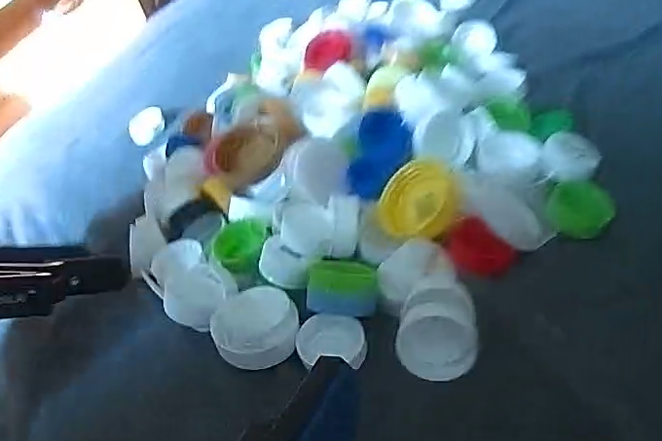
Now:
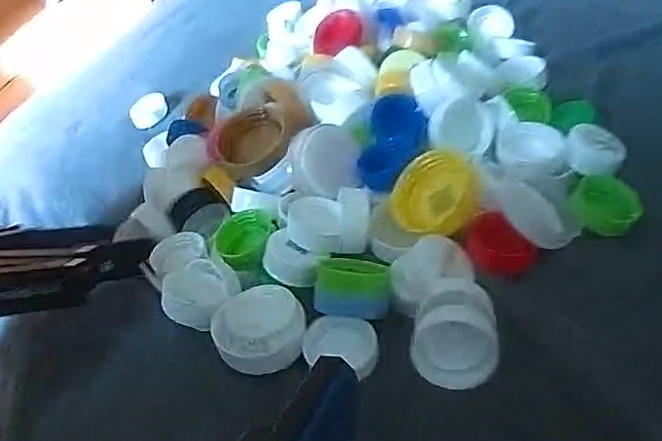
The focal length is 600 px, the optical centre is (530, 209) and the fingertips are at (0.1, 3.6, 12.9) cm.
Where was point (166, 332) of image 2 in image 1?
[167, 334]
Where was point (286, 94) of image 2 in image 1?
[279, 109]
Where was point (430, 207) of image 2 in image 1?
[415, 213]
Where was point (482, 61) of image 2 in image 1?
[464, 76]
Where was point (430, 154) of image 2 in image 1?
[414, 163]
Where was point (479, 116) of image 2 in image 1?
[460, 127]
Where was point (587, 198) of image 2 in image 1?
[563, 202]
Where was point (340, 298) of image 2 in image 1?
[330, 298]
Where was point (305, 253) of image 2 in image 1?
[298, 257]
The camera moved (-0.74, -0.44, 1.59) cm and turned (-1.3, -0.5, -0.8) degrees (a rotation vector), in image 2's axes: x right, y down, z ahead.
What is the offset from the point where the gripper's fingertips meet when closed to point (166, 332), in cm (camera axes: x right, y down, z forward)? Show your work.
Same point in image 1: (167, 334)
Lens distortion: significant, but it mostly cancels in the depth
With the camera's turn undone = (167, 334) rotated by (1.3, 0.5, 0.8) degrees = (174, 314)
Parallax in y = 314 - 332 = -18 px
Pixels from centre = 314 - 209 = 105 px
Depth = (focal length * move down - pixels from centre * move ahead) / parallax = (600 * (-0.44) - 105 * 1.59) / (-18) = (-264 - 166.95) / (-18) = -430.95 / (-18) = 23.9 cm
Right of the camera: about -17.0 cm
Down from the camera: about 5.7 cm
From the fingertips = (right, down, depth) - fingertips = (-17.0, 5.7, 23.9) - (0.1, 3.6, 12.9) = (-17.1, 2.1, 11.0) cm
If I closed now, would that point be between the fingertips? no
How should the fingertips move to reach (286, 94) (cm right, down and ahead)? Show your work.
Same point in image 1: (279, 109)
Lens distortion: too large to triangulate
Estimated depth: about 30.9 cm
Right of the camera: about -13.5 cm
Down from the camera: about -6.4 cm
From the fingertips = (right, down, depth) - fingertips = (-13.5, -6.4, 30.9) - (0.1, 3.6, 12.9) = (-13.6, -10.0, 18.0) cm
If I closed now, would that point be between the fingertips? no
